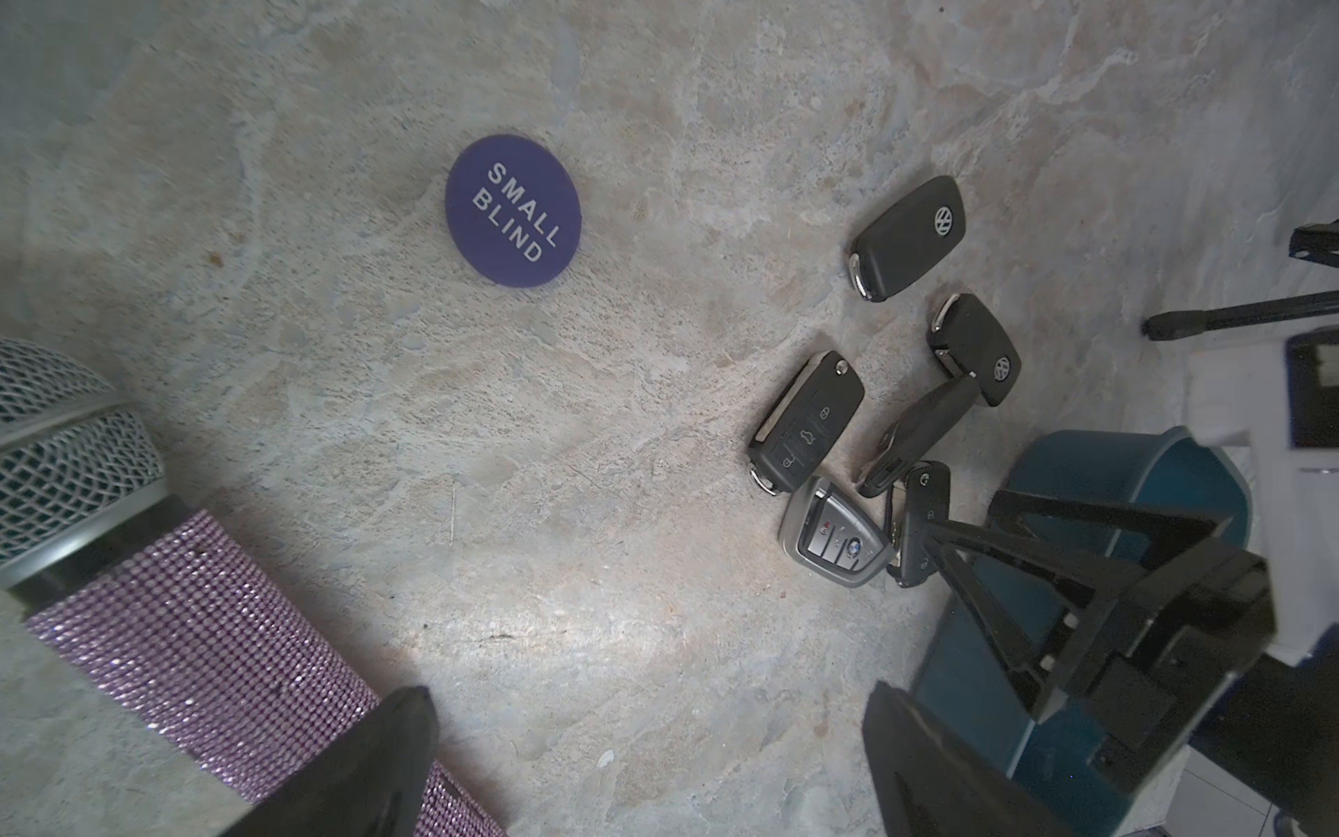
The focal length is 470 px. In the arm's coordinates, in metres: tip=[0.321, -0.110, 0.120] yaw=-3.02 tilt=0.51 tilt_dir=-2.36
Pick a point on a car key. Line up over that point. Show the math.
Car key: pixel (811, 413)
Where the gripper would land: (548, 526)
Error right in the picture ≈ 0.117 m
Error up in the picture ≈ 0.040 m
Picture right, in the arm's axes = (cos(yaw), sin(yaw)) = (cos(-3.02), sin(-3.02)) = (-0.993, -0.121)
Picture up, in the arm's axes = (-sin(yaw), cos(yaw)) = (0.121, -0.993)
Move = error right × picture right + error up × picture up = 0.117 × (-0.993, -0.121) + 0.040 × (0.121, -0.993) = (-0.111, -0.054) m
New position = tip + move = (0.321, -0.110) + (-0.111, -0.054) = (0.210, -0.164) m
Length of the move = √((-0.111)² + (-0.054)²) = 0.123 m
Lined up already (within 0.02 m)? 0.123 ≥ 0.02, so no
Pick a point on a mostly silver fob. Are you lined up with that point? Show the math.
Mostly silver fob: pixel (834, 538)
Where the gripper would land: (548, 526)
Error right in the picture ≈ 0.138 m
Error up in the picture ≈ -0.021 m
Picture right, in the arm's axes = (cos(yaw), sin(yaw)) = (cos(-3.02), sin(-3.02)) = (-0.993, -0.121)
Picture up, in the arm's axes = (-sin(yaw), cos(yaw)) = (0.121, -0.993)
Move = error right × picture right + error up × picture up = 0.138 × (-0.993, -0.121) + (-0.021) × (0.121, -0.993) = (-0.140, 0.004) m
New position = tip + move = (0.321, -0.110) + (-0.140, 0.004) = (0.181, -0.106) m
Length of the move = √((-0.140)² + 0.004²) = 0.140 m
Lined up (within 0.02 m)? 0.140 ≥ 0.02, so no
